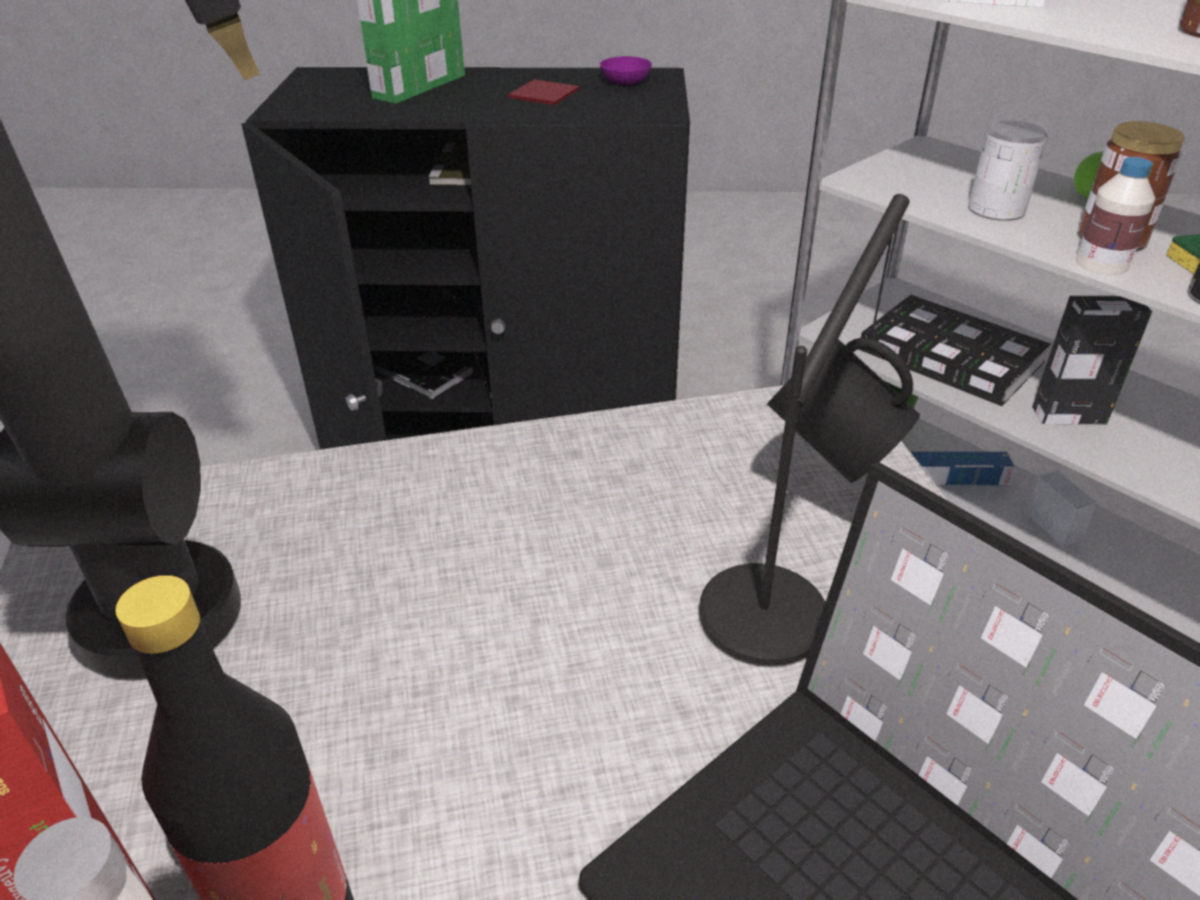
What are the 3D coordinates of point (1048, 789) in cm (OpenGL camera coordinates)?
(27.7, -20.9, -58.3)

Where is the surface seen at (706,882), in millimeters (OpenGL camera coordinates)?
(68, -277, -607)

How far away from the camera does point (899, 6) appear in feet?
3.79

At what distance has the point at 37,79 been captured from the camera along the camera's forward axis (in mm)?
3066

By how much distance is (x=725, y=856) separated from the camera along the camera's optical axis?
0.62m

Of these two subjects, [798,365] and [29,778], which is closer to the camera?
[29,778]

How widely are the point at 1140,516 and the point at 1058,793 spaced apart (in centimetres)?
157.3

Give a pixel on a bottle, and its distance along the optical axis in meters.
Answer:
(225, 765), 0.450 meters

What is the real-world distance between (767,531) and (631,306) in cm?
97.6

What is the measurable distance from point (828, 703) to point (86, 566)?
566 millimetres

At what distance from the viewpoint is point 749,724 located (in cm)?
71.5

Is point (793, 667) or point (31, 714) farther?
point (793, 667)

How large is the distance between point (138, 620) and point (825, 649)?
468 millimetres

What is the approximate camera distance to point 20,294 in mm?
565

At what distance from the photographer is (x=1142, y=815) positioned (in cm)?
54.2

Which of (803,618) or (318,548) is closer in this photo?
(803,618)

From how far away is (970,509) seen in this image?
5.099 feet

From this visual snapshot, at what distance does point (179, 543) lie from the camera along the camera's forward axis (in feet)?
2.47
